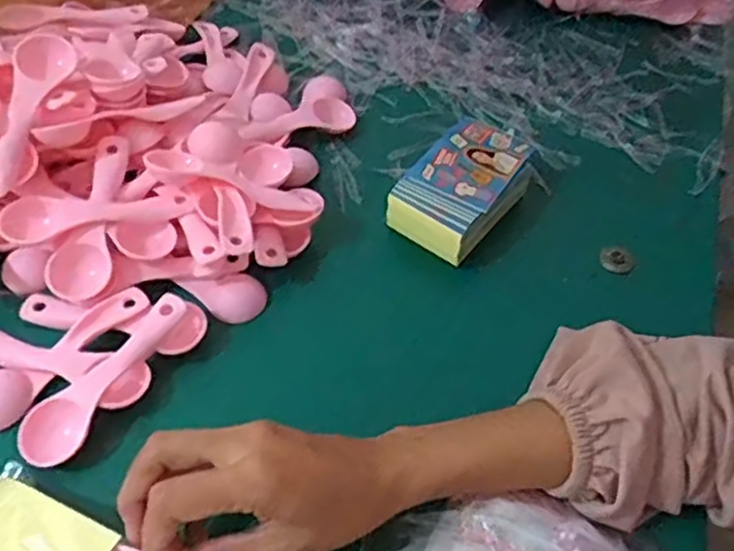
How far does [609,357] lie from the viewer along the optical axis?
14.04 inches

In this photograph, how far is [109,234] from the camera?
0.436 metres

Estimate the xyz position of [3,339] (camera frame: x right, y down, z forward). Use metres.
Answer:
(-0.212, 0.037, 0.419)

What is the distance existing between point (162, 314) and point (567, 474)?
0.796ft

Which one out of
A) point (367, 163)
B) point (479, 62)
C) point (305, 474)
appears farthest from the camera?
point (479, 62)

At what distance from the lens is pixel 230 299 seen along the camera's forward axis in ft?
1.465

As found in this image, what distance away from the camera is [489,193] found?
1.520 feet

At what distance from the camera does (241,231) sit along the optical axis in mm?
434

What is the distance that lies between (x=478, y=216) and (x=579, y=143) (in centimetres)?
14.7

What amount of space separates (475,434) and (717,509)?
0.438 ft

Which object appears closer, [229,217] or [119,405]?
[119,405]

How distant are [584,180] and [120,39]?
372mm

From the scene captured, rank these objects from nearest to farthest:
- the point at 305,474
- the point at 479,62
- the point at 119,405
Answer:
1. the point at 305,474
2. the point at 119,405
3. the point at 479,62

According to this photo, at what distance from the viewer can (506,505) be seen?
1.192ft

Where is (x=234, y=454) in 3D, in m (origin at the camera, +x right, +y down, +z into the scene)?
(-0.059, 0.080, 0.319)

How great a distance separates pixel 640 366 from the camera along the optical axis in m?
0.352

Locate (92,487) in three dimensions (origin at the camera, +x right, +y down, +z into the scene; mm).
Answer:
(-145, 112, 380)

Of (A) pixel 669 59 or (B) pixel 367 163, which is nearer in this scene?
(B) pixel 367 163

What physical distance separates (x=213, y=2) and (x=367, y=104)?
20.7cm

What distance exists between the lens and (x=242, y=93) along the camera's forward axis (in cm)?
55.1

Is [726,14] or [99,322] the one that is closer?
[99,322]

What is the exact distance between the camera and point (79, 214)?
437 mm

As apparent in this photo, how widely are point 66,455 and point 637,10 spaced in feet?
1.901
